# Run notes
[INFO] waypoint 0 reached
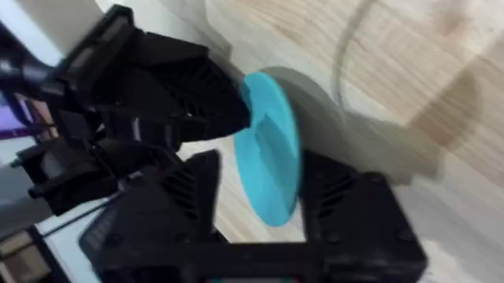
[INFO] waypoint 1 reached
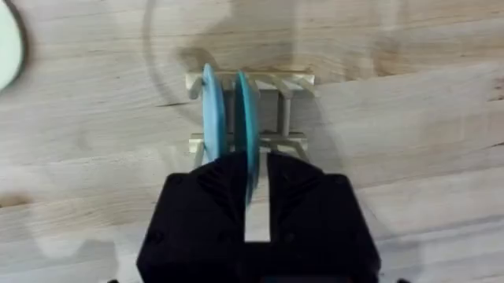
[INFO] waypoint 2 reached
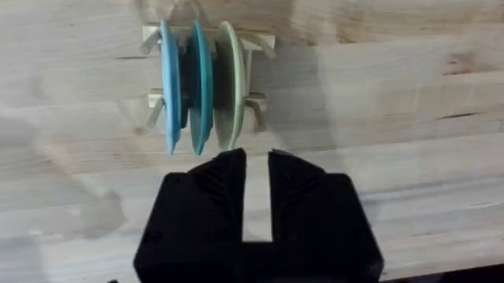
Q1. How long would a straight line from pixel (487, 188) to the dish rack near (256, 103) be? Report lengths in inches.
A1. 16.0 inches.

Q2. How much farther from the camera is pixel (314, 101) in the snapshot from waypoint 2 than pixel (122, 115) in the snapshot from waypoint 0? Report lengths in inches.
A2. 6.2 inches.

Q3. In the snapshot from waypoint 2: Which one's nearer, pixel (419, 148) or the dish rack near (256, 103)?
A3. The dish rack near (256, 103).

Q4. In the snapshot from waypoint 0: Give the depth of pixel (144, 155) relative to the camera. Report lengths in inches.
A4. 16.3 inches.

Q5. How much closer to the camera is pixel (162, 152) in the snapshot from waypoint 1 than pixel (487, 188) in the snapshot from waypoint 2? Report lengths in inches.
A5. 5.5 inches.

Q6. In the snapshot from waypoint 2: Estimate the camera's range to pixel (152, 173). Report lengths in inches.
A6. 14.3 inches.

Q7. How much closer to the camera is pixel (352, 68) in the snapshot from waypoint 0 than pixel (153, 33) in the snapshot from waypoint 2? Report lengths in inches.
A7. 4.1 inches.

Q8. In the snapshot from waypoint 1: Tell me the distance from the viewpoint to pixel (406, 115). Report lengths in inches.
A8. 12.8 inches.

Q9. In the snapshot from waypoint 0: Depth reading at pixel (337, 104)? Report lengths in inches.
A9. 7.2 inches.

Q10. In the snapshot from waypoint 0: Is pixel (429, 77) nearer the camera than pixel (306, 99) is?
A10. Yes.

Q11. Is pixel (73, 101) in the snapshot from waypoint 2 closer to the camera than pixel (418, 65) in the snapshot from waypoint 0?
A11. No.

